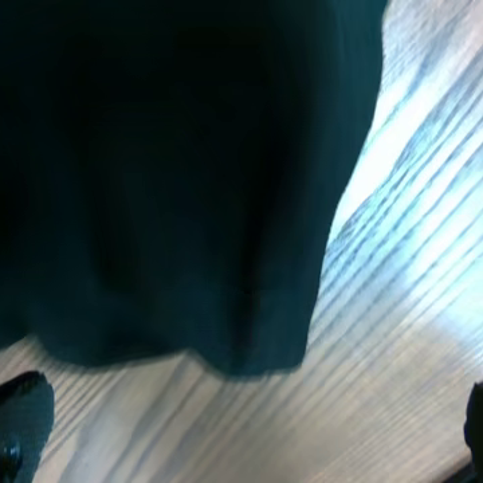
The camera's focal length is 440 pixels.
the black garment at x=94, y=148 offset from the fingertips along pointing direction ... 42mm
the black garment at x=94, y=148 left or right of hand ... left
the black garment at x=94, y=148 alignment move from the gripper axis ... 43mm to the left / 44mm up
